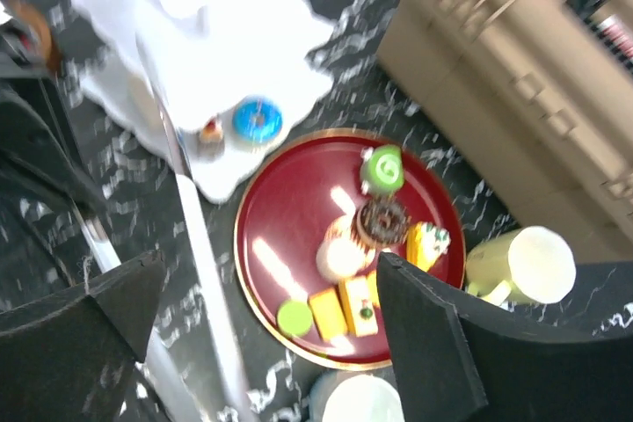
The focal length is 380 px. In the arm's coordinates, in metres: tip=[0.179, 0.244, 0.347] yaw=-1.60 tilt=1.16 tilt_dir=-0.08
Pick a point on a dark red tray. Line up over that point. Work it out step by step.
Dark red tray: pixel (301, 193)
Spot straight below the gripper: (244, 304)
Offset right in the picture ≈ 0.073 m
Offset up in the picture ≈ 0.144 m
Picture right, in the arm's axes = (cos(yaw), sin(yaw)) = (cos(-1.60), sin(-1.60)) = (-0.029, -1.000)
Picture up, in the arm's axes = (-sin(yaw), cos(yaw)) = (1.000, -0.029)
Move = offset right × picture right + offset up × picture up = 0.073 × (-0.029, -1.000) + 0.144 × (1.000, -0.029) = (0.142, -0.077) m
Target = tip + move = (0.179, 0.244) + (0.142, -0.077) = (0.321, 0.167) m
Length of the move = √(0.142² + (-0.077)²) = 0.162 m
Already lined up (within 0.02 m)? 0.162 ≥ 0.02, so no
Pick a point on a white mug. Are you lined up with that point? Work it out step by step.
White mug: pixel (521, 263)
Spot straight below the gripper: (244, 304)
Offset right in the picture ≈ 0.298 m
Offset up in the picture ≈ 0.038 m
Picture right, in the arm's axes = (cos(yaw), sin(yaw)) = (cos(-1.60), sin(-1.60)) = (-0.029, -1.000)
Picture up, in the arm's axes = (-sin(yaw), cos(yaw)) = (1.000, -0.029)
Move = offset right × picture right + offset up × picture up = 0.298 × (-0.029, -1.000) + 0.038 × (1.000, -0.029) = (0.029, -0.299) m
Target = tip + move = (0.179, 0.244) + (0.029, -0.299) = (0.208, -0.055) m
Length of the move = √(0.029² + (-0.299)²) = 0.300 m
Lined up (within 0.02 m)? 0.300 ≥ 0.02, so no
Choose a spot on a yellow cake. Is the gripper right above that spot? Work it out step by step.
Yellow cake: pixel (428, 237)
Spot straight below the gripper: (244, 304)
Offset right in the picture ≈ 0.229 m
Offset up in the picture ≈ 0.080 m
Picture right, in the arm's axes = (cos(yaw), sin(yaw)) = (cos(-1.60), sin(-1.60)) = (-0.029, -1.000)
Picture up, in the arm's axes = (-sin(yaw), cos(yaw)) = (1.000, -0.029)
Move = offset right × picture right + offset up × picture up = 0.229 × (-0.029, -1.000) + 0.080 × (1.000, -0.029) = (0.073, -0.231) m
Target = tip + move = (0.179, 0.244) + (0.073, -0.231) = (0.252, 0.013) m
Length of the move = √(0.073² + (-0.231)²) = 0.242 m
Lined up (within 0.02 m)? 0.242 ≥ 0.02, so no
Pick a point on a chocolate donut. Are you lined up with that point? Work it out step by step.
Chocolate donut: pixel (381, 219)
Spot straight below the gripper: (244, 304)
Offset right in the picture ≈ 0.174 m
Offset up in the picture ≈ 0.106 m
Picture right, in the arm's axes = (cos(yaw), sin(yaw)) = (cos(-1.60), sin(-1.60)) = (-0.029, -1.000)
Picture up, in the arm's axes = (-sin(yaw), cos(yaw)) = (1.000, -0.029)
Move = offset right × picture right + offset up × picture up = 0.174 × (-0.029, -1.000) + 0.106 × (1.000, -0.029) = (0.101, -0.177) m
Target = tip + move = (0.179, 0.244) + (0.101, -0.177) = (0.280, 0.067) m
Length of the move = √(0.101² + (-0.177)²) = 0.204 m
Lined up (within 0.02 m)? 0.204 ≥ 0.02, so no
